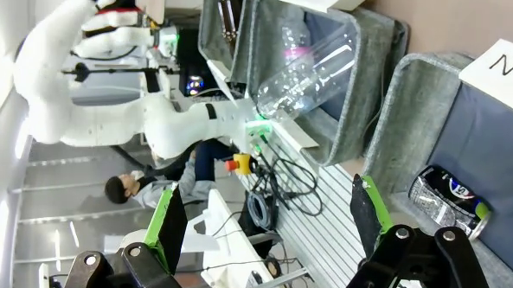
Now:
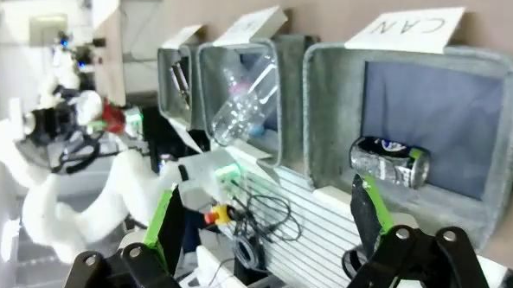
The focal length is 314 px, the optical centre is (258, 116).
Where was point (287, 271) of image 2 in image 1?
[297, 242]
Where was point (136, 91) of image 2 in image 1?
[176, 7]
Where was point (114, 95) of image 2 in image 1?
[152, 9]
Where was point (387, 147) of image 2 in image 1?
[453, 189]
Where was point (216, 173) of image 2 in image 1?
[247, 125]
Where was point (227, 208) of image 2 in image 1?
[250, 159]
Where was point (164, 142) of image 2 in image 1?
[197, 65]
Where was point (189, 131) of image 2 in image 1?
[228, 82]
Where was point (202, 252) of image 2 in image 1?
[215, 195]
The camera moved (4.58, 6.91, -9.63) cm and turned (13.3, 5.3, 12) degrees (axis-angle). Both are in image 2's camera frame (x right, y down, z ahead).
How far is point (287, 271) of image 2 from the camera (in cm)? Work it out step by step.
In image 1: (297, 242)
Lens distortion: too large to triangulate
Estimated depth ≈ 88.5 cm
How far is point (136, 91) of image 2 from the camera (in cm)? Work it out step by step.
In image 1: (176, 7)
Lens distortion: too large to triangulate
Estimated depth ≈ 226.4 cm
